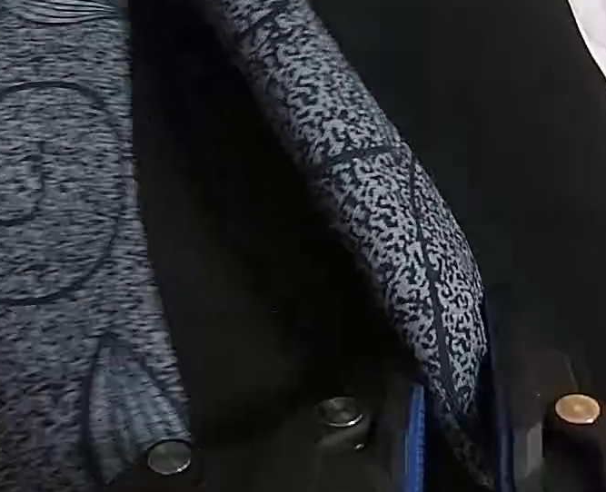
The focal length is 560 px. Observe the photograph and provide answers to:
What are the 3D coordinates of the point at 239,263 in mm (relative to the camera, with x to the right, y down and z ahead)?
(-13, 4, 113)

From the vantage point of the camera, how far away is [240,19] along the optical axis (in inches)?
3.96

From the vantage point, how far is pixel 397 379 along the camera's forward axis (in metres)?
0.091

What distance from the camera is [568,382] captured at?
0.264 ft

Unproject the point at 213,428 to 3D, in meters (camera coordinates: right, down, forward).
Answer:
(-0.018, 0.035, 0.104)

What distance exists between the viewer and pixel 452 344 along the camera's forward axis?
0.094 meters

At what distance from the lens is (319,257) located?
4.59 inches

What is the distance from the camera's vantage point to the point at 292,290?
114mm

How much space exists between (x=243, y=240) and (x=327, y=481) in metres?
0.056

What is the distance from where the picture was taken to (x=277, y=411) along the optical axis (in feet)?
0.354

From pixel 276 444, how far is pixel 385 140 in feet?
0.183

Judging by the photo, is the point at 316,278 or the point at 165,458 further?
the point at 316,278

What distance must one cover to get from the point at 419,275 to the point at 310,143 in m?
0.030

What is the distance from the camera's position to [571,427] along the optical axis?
70 millimetres

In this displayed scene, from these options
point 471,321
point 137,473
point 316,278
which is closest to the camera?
point 137,473

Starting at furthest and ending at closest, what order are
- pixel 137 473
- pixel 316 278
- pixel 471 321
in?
pixel 316 278 > pixel 471 321 > pixel 137 473

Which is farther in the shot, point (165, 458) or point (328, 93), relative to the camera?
point (328, 93)

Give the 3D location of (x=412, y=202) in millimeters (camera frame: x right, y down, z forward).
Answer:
(19, -8, 97)

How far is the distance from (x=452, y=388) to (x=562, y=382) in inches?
0.77

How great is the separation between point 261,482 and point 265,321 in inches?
1.81

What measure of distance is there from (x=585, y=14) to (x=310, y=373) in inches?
8.74

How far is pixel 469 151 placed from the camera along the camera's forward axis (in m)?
0.129

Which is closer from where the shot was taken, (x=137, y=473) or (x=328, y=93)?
(x=137, y=473)
